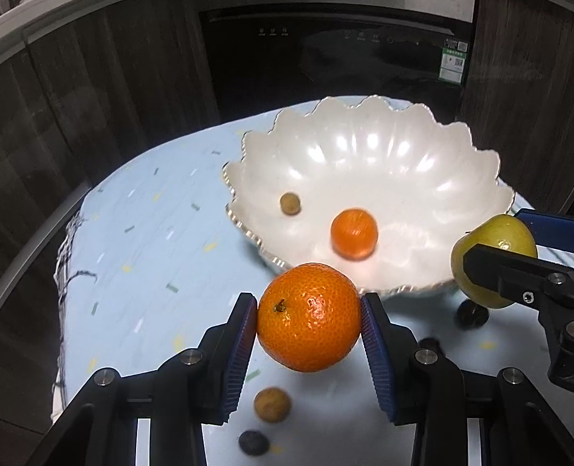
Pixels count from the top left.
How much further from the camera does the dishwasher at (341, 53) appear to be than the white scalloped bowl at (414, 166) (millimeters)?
~159 mm.
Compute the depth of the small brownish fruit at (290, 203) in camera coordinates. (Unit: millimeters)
~307 mm.
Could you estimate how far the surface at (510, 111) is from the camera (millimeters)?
~394 mm.
